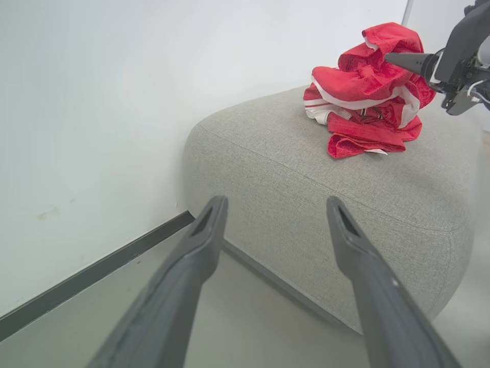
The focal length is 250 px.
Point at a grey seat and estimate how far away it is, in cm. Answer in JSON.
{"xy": [314, 168], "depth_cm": 39.6}
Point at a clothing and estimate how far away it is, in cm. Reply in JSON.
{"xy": [370, 87], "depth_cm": 37.9}
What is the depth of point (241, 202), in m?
0.462
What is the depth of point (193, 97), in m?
0.559
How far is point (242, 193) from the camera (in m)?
0.451
